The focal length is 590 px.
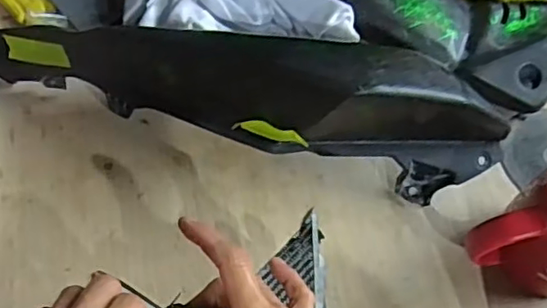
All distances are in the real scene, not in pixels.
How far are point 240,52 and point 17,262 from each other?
23.7 cm

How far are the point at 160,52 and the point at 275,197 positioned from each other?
0.503 feet

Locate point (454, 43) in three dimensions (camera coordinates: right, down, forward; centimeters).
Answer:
(16.1, -9.9, 57.9)

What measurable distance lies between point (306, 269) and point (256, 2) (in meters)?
0.255

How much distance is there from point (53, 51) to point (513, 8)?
434mm

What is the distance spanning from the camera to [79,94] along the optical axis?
522 millimetres

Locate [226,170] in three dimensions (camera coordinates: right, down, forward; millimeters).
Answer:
(-43, 15, 511)

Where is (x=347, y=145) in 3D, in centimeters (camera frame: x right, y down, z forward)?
(5.6, -0.5, 48.4)

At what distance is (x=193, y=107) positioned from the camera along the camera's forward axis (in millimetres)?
474

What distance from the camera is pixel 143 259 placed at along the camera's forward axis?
46.2 centimetres

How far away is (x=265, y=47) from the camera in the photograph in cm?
43.7

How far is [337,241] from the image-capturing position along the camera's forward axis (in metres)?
0.495

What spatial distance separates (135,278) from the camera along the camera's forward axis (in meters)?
0.455

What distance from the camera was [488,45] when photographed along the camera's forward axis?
0.581m

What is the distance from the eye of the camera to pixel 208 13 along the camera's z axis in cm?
55.9

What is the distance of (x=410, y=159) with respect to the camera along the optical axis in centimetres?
50.0
